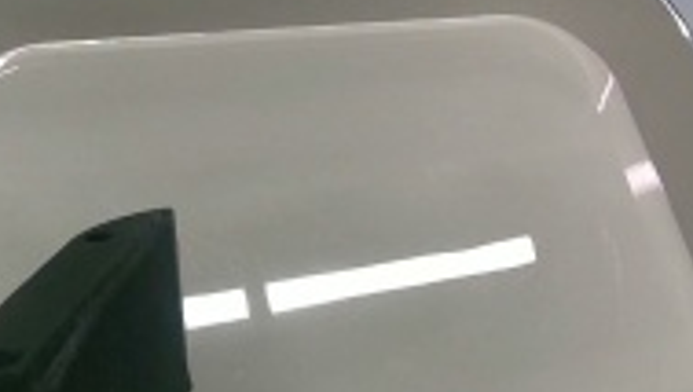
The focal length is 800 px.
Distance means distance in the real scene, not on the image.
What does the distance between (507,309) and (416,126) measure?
0.132 feet

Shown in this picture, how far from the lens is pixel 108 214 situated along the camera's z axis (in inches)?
5.36

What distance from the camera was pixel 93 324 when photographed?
0.237 feet

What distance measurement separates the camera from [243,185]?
0.145 m

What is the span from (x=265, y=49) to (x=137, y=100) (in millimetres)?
27

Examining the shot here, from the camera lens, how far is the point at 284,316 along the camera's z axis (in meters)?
0.137

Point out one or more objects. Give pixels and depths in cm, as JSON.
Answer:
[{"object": "tray", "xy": [346, 298], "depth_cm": 14.1}]

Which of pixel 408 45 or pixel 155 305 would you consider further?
pixel 408 45

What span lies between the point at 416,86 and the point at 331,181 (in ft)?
0.093

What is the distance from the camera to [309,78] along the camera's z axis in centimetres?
15.6

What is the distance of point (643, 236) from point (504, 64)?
1.82 inches

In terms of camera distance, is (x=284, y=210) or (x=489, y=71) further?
(x=489, y=71)

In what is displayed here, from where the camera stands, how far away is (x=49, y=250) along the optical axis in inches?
5.16

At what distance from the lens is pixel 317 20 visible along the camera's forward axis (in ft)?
0.520

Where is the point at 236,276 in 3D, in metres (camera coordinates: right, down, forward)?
(-0.019, 0.014, 0.138)

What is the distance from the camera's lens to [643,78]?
0.167 meters

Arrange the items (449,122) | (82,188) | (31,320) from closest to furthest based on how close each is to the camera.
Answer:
(31,320) → (82,188) → (449,122)

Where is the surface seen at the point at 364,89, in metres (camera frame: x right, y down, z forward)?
(0.004, -0.021, 0.158)
